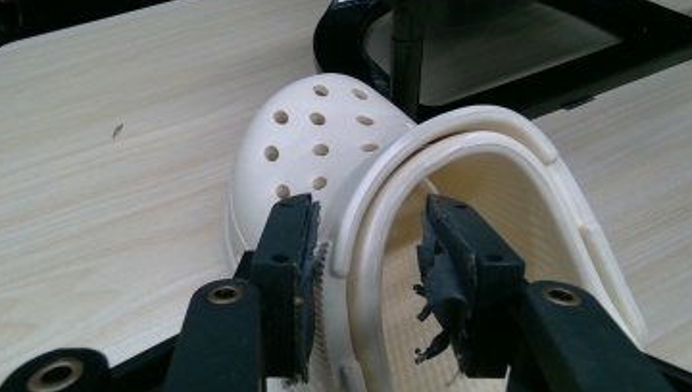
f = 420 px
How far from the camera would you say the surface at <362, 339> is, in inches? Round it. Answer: roughly 4 in
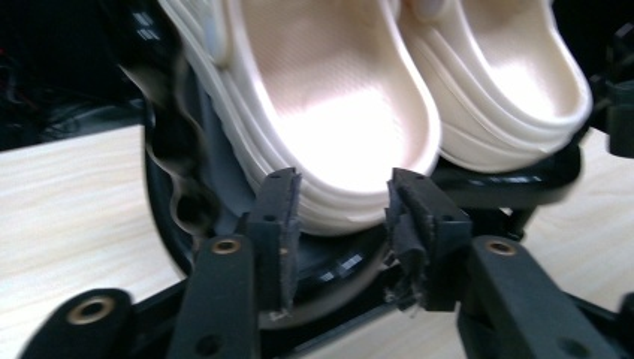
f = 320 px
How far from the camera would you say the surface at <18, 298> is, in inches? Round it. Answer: roughly 10 in
